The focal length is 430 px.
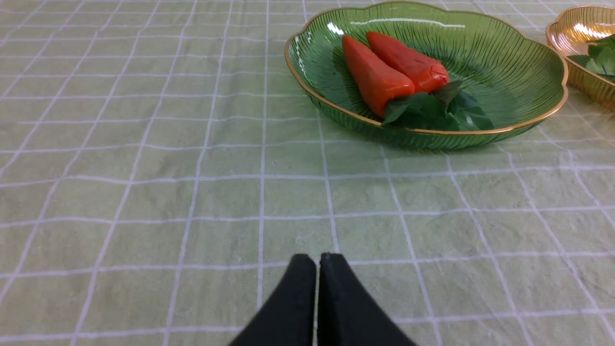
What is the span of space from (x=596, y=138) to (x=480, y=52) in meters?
0.146

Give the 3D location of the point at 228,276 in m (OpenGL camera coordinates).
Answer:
(-0.048, -0.058, -0.257)

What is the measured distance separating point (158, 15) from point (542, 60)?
0.437 m

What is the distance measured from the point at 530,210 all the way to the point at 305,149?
0.556ft

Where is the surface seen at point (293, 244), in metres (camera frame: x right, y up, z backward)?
(-0.010, -0.042, -0.276)

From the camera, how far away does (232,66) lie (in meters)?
0.449

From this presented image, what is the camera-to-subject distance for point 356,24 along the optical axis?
463 mm

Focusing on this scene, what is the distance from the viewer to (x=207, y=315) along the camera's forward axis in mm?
238

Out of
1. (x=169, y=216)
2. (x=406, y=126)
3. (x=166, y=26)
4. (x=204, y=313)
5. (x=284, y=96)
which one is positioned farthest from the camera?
(x=166, y=26)

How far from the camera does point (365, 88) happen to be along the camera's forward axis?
0.381 metres

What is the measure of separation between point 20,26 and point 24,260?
14.85 inches

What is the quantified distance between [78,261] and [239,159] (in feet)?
0.428

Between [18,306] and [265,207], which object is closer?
[18,306]

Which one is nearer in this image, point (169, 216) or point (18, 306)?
point (18, 306)

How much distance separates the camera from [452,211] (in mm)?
301

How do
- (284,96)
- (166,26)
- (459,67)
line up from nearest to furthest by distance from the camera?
(284,96) → (459,67) → (166,26)

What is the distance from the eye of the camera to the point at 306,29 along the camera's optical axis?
0.427m

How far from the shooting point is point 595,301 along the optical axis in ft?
0.823

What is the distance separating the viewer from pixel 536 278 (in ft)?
0.857

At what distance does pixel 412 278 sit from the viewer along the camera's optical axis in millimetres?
259

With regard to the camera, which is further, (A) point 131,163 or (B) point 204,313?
(A) point 131,163

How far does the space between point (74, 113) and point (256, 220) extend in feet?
0.685

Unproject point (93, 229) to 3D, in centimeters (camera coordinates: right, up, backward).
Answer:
(-13.9, -3.3, -28.0)
